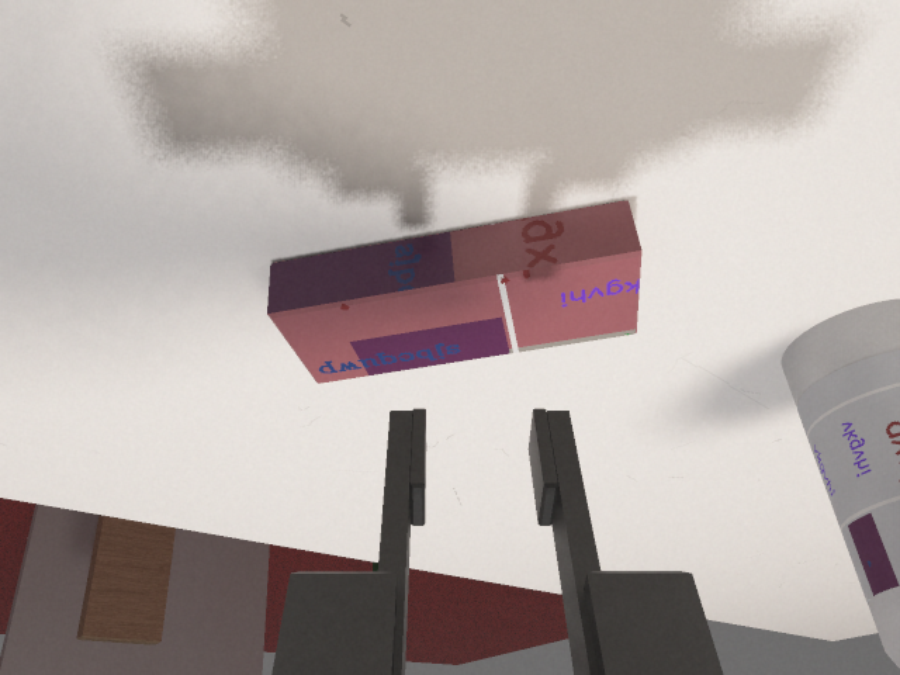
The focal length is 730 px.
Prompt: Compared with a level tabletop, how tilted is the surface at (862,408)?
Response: About 90 deg

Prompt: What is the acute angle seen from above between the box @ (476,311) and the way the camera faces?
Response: About 82 deg

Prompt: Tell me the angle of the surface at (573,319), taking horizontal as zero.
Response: About 0 deg

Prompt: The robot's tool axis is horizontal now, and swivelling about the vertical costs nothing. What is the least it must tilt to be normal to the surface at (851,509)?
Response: About 0 deg

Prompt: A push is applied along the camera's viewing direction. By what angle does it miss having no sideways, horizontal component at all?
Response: About 58 deg

